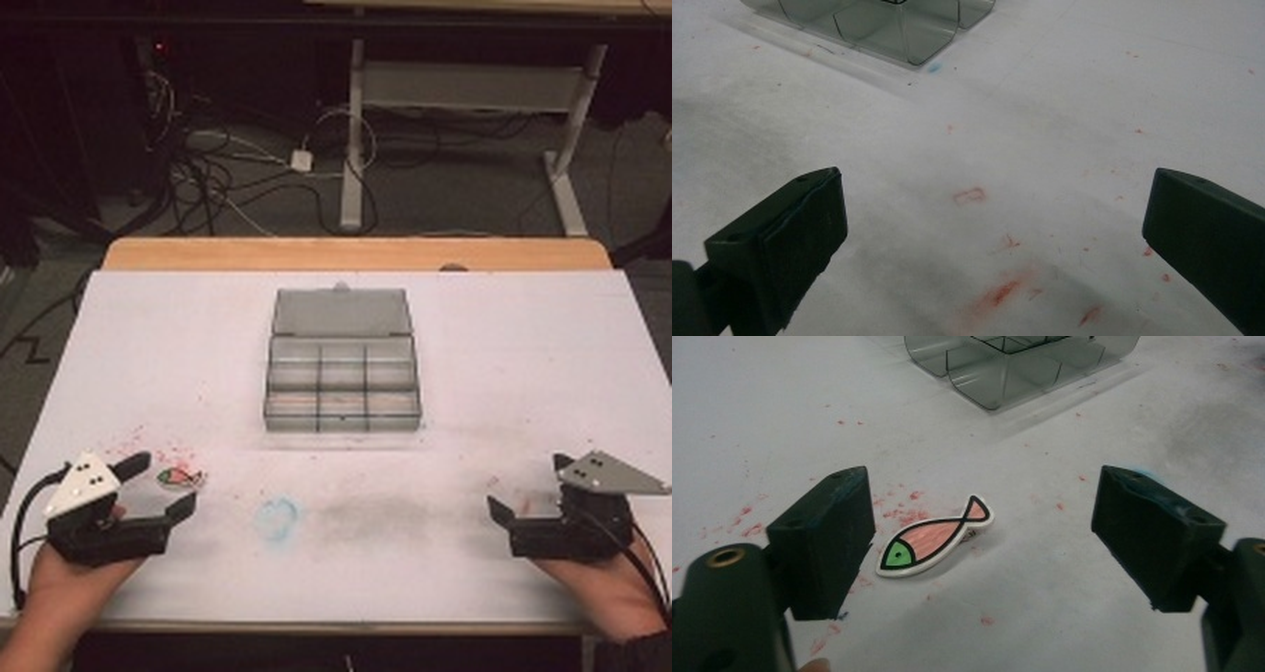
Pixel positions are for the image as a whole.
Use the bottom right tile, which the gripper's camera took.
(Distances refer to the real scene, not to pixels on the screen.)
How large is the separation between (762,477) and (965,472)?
10.9 centimetres

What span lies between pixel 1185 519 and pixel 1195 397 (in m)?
0.256

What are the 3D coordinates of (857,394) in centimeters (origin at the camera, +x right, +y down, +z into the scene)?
(-8.2, -8.1, 22.2)

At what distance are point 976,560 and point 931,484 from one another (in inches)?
2.05

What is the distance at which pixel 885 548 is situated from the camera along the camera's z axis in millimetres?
136

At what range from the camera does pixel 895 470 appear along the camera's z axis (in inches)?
6.76

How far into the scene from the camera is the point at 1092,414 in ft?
0.750

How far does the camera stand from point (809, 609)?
2.82 inches

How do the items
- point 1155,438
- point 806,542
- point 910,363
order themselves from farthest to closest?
1. point 910,363
2. point 1155,438
3. point 806,542

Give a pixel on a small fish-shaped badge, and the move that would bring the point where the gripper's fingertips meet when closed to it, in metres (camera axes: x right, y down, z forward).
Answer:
(935, 537), offset (-0.020, 0.019, 0.029)

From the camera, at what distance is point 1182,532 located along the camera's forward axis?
0.070m

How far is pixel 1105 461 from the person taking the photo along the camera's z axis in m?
0.191

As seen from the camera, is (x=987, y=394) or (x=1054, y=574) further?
(x=987, y=394)

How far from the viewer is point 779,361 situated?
0.248m

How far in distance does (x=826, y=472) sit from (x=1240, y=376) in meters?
0.380

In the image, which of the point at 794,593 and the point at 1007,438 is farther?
the point at 1007,438

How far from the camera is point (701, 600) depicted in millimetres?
54

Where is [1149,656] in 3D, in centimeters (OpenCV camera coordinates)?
(6.9, 5.8, 11.5)
